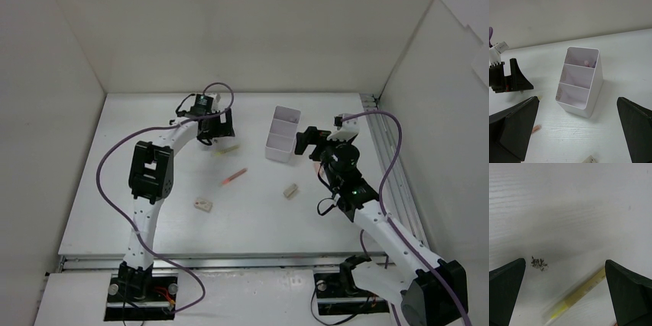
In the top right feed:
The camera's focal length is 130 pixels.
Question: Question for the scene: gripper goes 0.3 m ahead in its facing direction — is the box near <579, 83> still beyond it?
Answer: No

